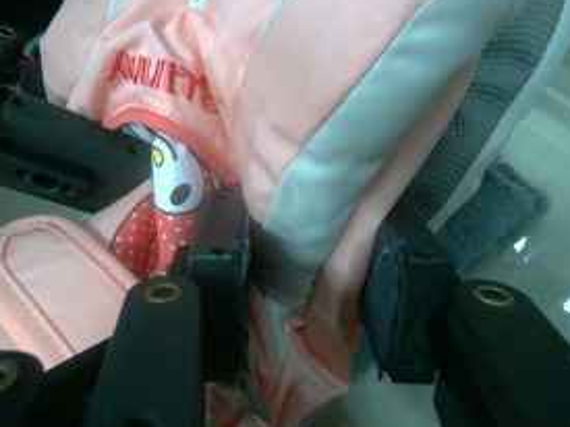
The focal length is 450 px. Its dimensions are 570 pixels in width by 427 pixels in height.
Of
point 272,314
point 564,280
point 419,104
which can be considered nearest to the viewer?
point 419,104

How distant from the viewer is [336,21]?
65 millimetres

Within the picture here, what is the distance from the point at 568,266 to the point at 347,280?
0.405 feet

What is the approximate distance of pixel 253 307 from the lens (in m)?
0.09

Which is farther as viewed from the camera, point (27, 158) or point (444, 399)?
point (27, 158)

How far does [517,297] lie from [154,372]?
0.06 meters

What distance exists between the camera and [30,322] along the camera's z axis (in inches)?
2.96

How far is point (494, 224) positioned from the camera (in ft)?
0.57

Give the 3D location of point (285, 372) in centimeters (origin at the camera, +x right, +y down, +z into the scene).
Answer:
(0.0, 3.1, 9.0)

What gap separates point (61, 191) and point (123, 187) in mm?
23

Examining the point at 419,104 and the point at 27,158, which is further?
the point at 27,158

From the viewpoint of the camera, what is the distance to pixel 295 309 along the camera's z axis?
9.2cm

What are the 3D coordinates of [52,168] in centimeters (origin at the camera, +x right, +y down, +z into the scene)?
(-5.5, -1.1, 10.2)

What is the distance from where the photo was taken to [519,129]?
19.2cm

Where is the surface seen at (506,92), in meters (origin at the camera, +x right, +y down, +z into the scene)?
(0.048, -0.026, 0.100)

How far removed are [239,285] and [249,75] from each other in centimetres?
3.5

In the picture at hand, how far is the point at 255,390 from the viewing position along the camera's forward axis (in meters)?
0.09

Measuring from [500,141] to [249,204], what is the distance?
0.189 ft

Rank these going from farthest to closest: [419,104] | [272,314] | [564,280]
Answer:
1. [564,280]
2. [272,314]
3. [419,104]

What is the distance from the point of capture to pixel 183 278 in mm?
69

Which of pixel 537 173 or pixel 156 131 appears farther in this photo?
pixel 537 173

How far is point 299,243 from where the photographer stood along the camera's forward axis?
8.3 centimetres
